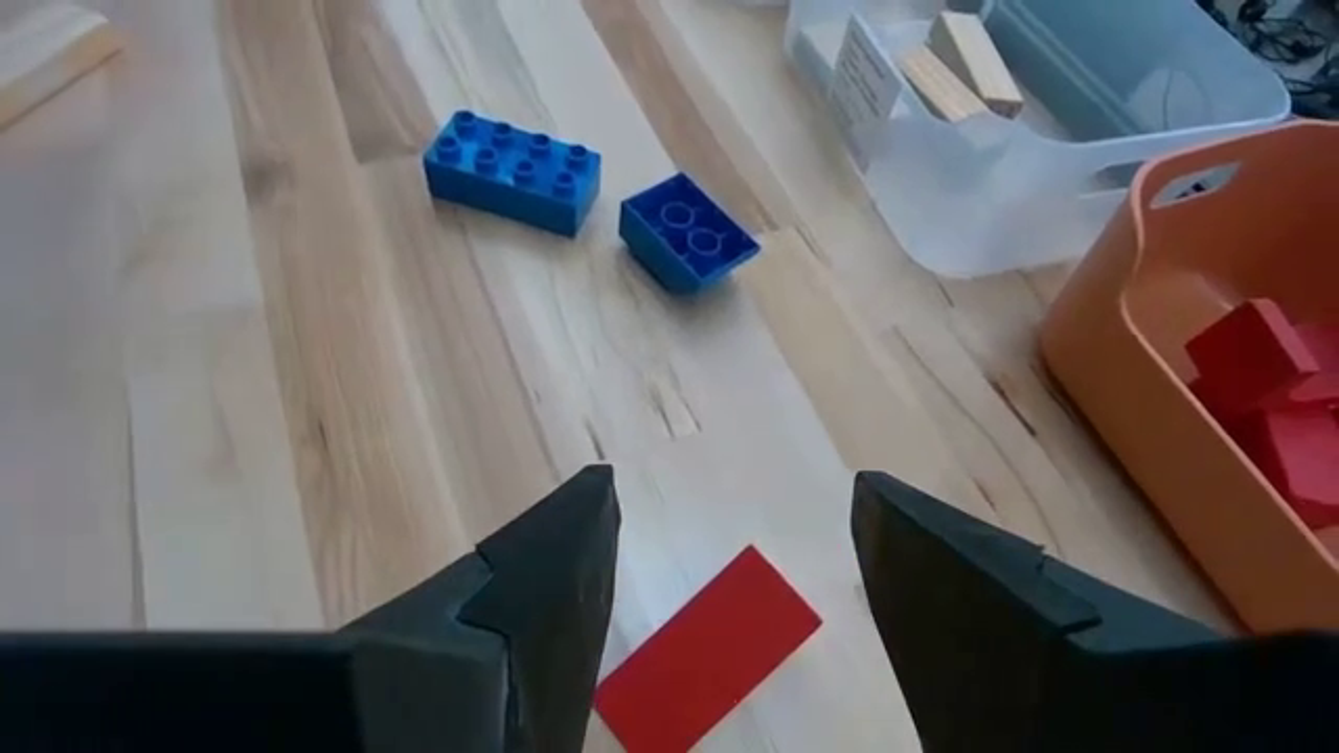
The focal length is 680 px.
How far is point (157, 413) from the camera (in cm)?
22.0
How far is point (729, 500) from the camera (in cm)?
23.5
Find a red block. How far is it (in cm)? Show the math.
Location: (714, 651)
Edges: (667, 623), (740, 702)
Apparent size = sqrt((740 - 667)**2 + (702 - 623)**2) = 108 px
Physical size ~ 2.9 cm
Depth = focal length * physical size / apparent size = 680 * 2.9 / 108 = 18.3 cm
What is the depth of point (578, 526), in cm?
8.3
